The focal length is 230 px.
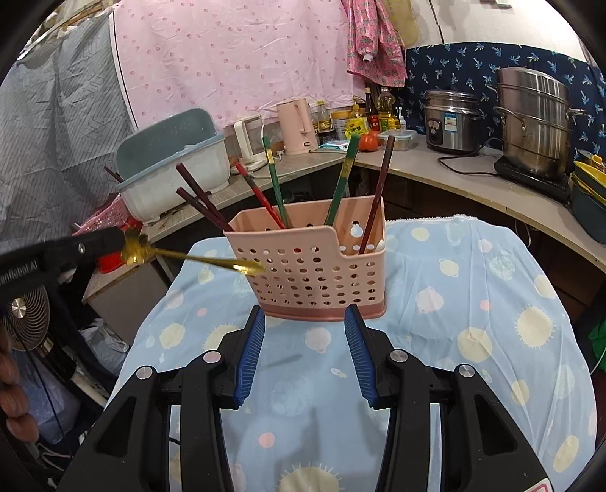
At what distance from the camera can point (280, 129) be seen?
100.5 centimetres

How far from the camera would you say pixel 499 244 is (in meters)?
0.314

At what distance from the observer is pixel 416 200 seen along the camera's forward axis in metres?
0.779

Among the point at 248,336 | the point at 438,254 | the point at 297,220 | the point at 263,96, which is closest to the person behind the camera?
the point at 248,336

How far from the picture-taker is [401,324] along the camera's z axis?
0.277 meters

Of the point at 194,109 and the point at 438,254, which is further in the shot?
the point at 194,109

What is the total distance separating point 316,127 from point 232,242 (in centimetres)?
100.8

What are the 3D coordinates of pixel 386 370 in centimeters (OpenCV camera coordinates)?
(2.9, 4.1, 7.2)

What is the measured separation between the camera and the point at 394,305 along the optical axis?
0.307 meters

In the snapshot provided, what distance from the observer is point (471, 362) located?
0.652 ft

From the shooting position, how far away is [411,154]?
789 millimetres

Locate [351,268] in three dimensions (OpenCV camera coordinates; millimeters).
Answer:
(52, 15, 259)

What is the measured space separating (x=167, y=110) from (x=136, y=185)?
0.404m

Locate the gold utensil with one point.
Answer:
(212, 261)

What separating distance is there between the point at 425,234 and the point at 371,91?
1000mm

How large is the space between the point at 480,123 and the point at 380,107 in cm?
50.0

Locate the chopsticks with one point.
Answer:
(277, 182)

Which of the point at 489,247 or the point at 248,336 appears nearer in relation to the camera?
the point at 248,336

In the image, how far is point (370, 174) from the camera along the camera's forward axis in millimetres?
928
